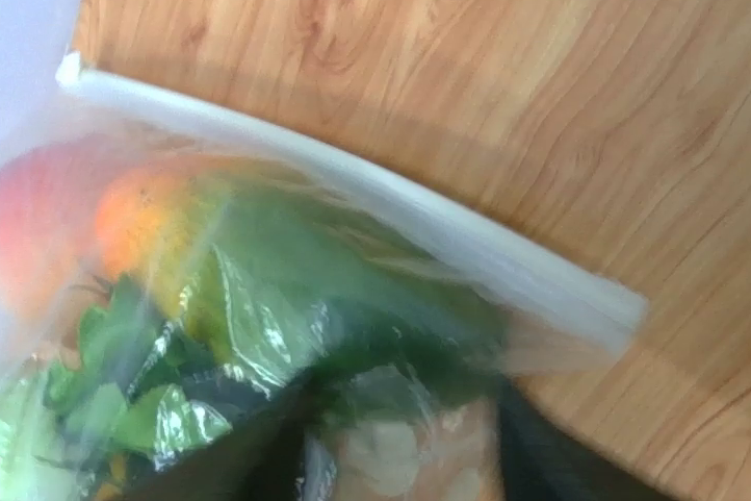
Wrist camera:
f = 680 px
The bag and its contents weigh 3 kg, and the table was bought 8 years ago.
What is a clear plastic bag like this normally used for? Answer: Holding or storing things
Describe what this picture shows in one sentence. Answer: A clear plastic bag holding colourful fruit and green leaves lies on a wood-grain surface, with the dark, blurry tips of a gripper at the bottom edge.
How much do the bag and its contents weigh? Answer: 3 kg
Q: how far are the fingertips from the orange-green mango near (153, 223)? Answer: 3.2 inches
